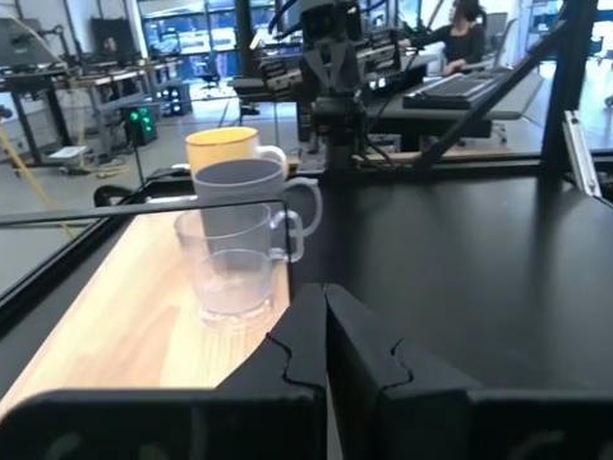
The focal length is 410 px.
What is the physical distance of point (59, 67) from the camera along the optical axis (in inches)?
149.23

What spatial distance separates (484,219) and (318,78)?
0.952 feet

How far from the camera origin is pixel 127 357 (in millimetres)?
292

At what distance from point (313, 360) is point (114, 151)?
473.7cm

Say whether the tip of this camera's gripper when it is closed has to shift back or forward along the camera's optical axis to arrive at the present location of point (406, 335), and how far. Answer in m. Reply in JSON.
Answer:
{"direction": "forward", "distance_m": 0.246}

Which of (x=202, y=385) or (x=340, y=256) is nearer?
(x=202, y=385)

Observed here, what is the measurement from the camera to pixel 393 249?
50.7 centimetres

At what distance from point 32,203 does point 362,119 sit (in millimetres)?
3290

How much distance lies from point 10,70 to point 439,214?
4.521 metres

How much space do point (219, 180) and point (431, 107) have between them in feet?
2.436

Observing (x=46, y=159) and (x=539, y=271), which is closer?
(x=539, y=271)

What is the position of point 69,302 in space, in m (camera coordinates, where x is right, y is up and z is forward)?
(-0.269, -0.082, 0.452)

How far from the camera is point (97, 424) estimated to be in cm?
3.5

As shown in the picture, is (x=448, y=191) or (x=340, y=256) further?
(x=448, y=191)

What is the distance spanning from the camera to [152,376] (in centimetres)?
27.2

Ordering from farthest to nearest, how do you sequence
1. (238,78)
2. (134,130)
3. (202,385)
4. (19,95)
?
(134,130) > (19,95) > (238,78) > (202,385)

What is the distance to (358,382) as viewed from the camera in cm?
7.1

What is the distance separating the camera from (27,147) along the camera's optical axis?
3.950 meters

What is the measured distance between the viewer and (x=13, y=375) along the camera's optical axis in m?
0.351

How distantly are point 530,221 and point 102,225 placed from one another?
0.609 metres

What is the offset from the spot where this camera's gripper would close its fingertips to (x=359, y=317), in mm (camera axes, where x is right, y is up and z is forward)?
(6, 3, -26)

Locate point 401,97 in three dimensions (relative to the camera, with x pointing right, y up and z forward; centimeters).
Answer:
(24.7, 34.6, 109.9)

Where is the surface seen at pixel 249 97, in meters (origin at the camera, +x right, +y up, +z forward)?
(-0.169, 0.388, 1.209)

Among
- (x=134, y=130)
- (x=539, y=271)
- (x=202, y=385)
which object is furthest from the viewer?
(x=134, y=130)

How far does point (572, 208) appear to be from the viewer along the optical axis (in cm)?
58.0

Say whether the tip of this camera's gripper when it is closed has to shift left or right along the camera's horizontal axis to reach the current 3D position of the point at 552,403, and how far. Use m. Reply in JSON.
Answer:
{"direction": "right", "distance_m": 0.017}

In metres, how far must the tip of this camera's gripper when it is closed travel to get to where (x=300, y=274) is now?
0.362
